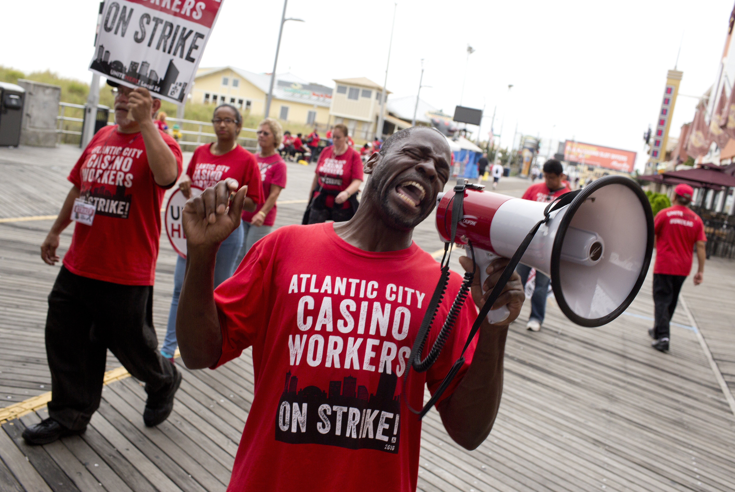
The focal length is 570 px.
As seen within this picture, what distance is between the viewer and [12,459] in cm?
275

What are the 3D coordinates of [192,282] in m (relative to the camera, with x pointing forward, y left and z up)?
(1.38, 0.42, -0.09)

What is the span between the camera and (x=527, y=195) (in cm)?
624

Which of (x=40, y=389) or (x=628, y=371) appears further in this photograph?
(x=628, y=371)

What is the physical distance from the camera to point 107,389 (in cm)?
360

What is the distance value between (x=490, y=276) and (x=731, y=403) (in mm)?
5061

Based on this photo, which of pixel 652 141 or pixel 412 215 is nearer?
pixel 412 215

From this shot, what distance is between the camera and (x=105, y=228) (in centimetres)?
291

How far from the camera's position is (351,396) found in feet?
4.77

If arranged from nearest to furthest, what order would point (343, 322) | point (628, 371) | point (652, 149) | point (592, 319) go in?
point (592, 319) → point (343, 322) → point (628, 371) → point (652, 149)

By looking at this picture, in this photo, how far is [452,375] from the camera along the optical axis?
1411mm

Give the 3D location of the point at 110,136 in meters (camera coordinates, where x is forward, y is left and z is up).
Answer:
(3.04, 1.38, 0.58)

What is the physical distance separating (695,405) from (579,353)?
122 centimetres

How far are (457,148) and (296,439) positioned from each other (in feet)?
102

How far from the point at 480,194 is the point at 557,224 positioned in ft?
0.92

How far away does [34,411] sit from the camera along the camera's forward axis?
316 centimetres

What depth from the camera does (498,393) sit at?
1514 mm

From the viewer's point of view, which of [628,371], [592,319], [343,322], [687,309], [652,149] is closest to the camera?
[592,319]

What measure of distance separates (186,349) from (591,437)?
11.6 feet

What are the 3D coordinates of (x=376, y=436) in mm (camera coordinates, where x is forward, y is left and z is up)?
(1470, -22, -495)

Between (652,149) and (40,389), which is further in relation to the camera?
(652,149)

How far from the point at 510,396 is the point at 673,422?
1.36 meters

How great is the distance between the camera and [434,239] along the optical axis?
11820 mm
